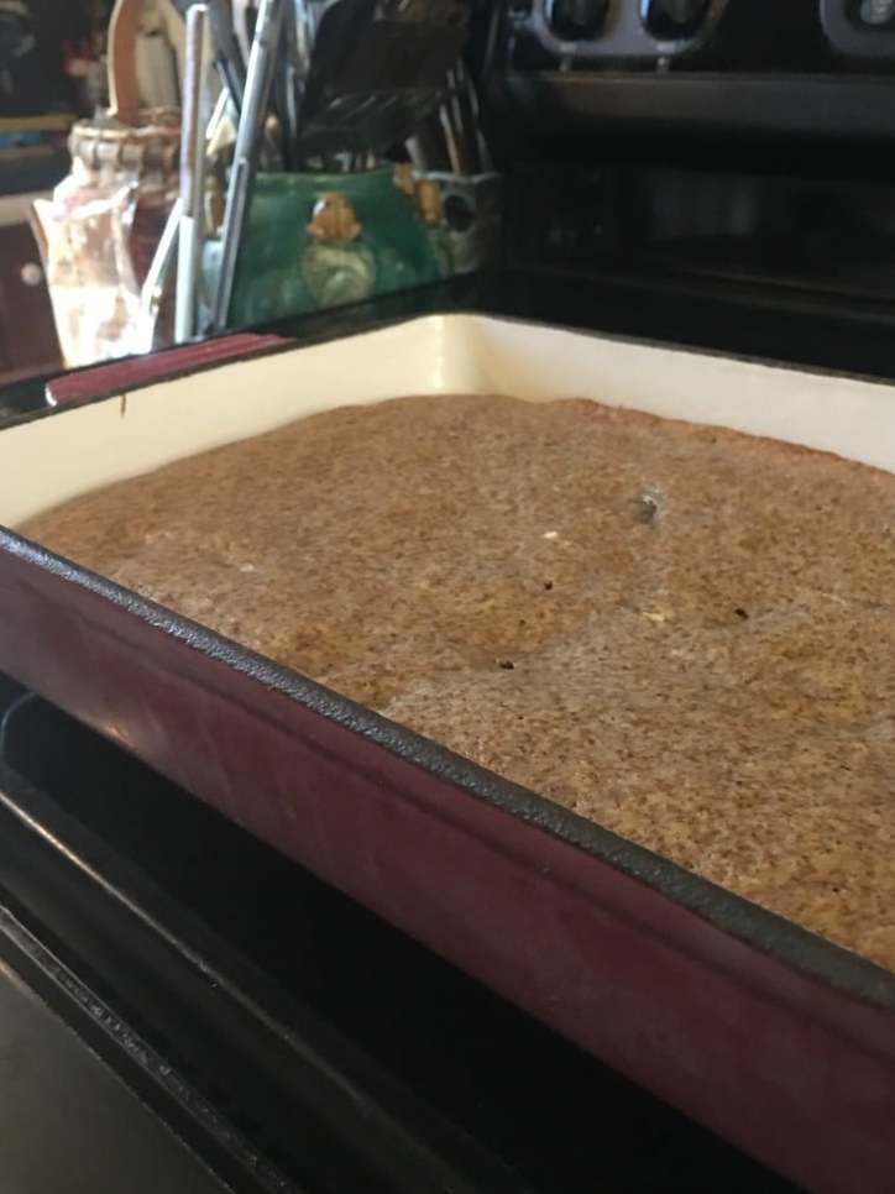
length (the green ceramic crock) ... 20cm
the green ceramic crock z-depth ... 117cm
